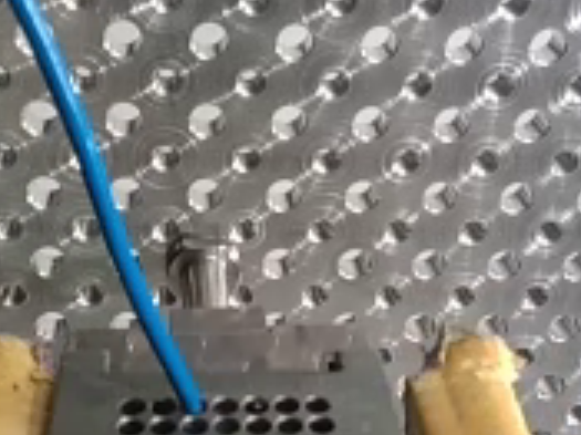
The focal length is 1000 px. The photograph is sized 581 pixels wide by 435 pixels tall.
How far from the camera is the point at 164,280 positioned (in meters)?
0.26

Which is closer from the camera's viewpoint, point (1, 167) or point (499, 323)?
point (1, 167)

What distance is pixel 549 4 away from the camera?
9.31 inches

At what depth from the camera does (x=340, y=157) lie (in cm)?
24.9

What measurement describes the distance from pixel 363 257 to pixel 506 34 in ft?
0.22

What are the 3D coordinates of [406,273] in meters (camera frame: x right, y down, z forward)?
(0.031, 0.015, 0.267)

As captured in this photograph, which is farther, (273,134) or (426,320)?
(426,320)

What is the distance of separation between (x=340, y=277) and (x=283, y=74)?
5.9cm

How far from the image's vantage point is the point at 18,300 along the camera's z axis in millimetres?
259

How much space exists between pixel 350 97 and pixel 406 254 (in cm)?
4.7

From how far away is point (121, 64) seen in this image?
0.758ft

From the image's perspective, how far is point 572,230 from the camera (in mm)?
266

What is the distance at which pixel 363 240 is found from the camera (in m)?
0.26

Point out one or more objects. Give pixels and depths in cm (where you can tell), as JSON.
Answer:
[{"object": "small post", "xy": [204, 267], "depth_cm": 25.0}, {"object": "cable", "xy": [54, 68]}]

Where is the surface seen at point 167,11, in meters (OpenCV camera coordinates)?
(-0.028, -0.047, 0.227)

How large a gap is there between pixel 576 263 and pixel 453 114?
2.30 inches

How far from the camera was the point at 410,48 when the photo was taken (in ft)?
0.78

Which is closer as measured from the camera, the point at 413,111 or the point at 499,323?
the point at 413,111
